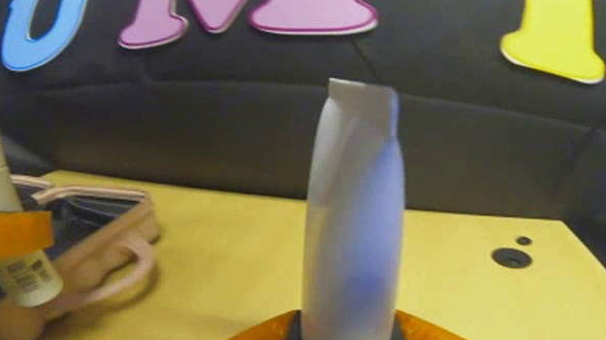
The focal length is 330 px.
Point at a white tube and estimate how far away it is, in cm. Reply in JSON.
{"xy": [354, 192], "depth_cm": 8.8}
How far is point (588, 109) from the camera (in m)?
0.362
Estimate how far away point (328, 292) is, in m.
0.096
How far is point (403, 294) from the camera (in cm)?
31.7
